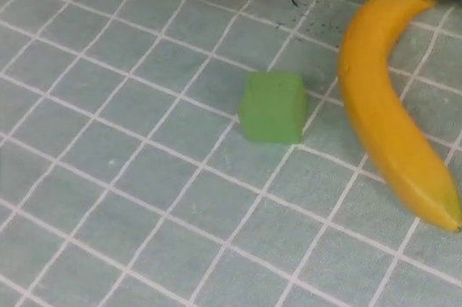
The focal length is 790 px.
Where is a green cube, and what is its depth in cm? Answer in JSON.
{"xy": [276, 99], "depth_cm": 49.9}
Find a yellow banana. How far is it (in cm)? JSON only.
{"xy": [408, 162], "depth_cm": 45.9}
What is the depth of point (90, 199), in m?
0.52
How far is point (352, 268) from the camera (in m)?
0.46
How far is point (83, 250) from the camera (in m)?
0.49
